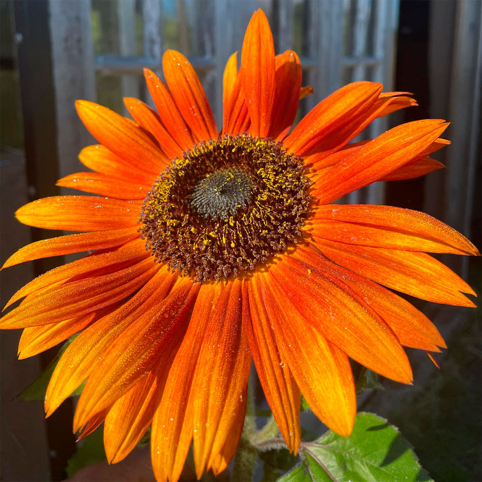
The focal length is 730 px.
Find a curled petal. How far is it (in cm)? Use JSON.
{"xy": [386, 229], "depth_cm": 21.2}
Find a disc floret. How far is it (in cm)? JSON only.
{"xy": [226, 207], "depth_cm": 24.9}
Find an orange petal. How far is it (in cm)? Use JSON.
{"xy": [220, 376], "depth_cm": 19.8}
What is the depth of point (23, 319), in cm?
20.4
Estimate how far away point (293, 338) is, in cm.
20.6
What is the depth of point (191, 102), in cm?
26.8
